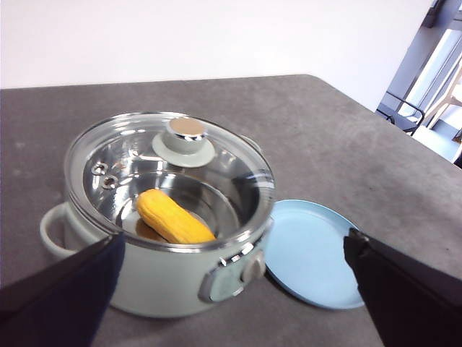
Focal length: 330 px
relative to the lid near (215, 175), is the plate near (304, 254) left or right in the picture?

right

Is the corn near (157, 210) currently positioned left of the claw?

yes

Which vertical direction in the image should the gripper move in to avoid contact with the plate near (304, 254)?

up

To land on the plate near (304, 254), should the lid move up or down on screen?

down

